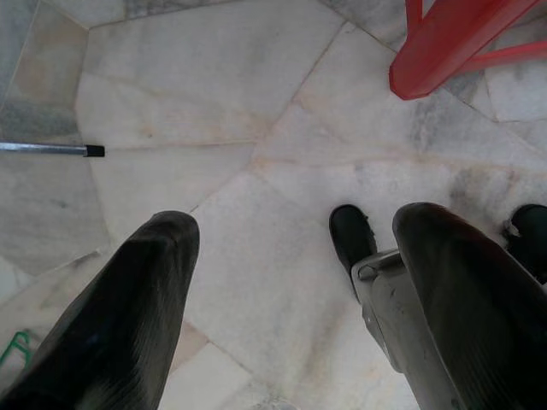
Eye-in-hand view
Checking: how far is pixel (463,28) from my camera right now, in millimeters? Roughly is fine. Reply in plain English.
About 373 millimetres.
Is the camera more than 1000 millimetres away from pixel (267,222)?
Nope
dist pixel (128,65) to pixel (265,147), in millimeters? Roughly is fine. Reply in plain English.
Just about 302 millimetres.
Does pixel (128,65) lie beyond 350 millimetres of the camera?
Yep
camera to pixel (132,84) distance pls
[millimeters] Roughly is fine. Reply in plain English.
It's about 654 millimetres away.
